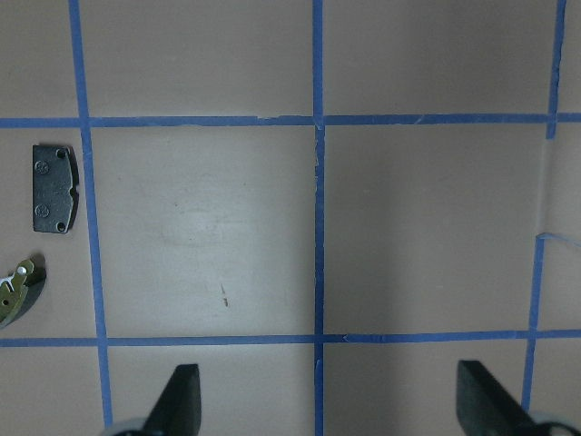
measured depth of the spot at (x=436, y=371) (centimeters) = 48.1
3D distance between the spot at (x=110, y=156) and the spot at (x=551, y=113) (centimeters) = 45.9
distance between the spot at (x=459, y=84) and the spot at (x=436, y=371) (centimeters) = 31.6
